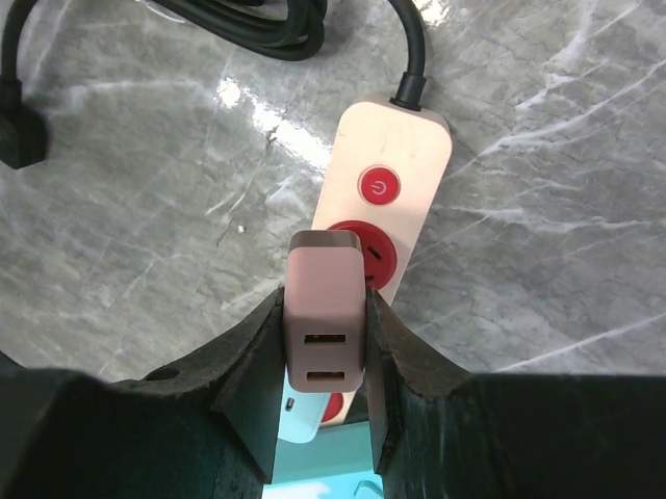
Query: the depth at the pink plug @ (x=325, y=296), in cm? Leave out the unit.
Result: 12.5
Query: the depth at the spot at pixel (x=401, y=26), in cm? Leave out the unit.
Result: 17.1
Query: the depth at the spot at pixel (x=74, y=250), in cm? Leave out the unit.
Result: 28.0
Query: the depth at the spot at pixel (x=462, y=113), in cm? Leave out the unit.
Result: 17.7
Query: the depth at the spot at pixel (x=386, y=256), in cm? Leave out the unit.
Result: 17.4
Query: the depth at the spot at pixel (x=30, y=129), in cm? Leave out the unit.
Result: 23.5
